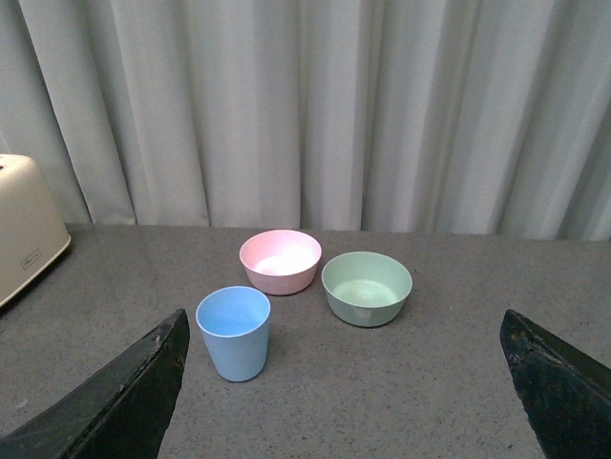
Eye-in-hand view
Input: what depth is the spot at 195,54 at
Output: Roughly 577 millimeters from the viewpoint.
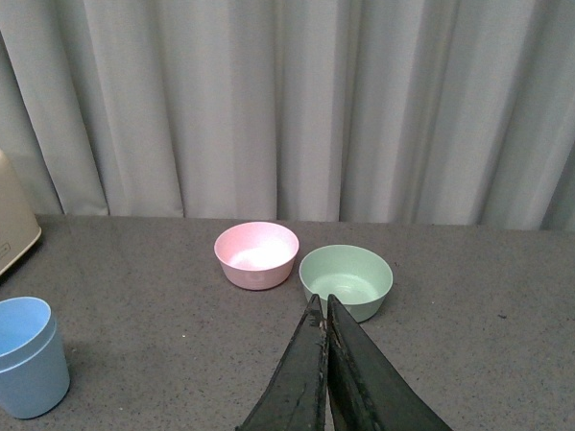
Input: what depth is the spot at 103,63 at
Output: Roughly 543 millimeters from the viewpoint.
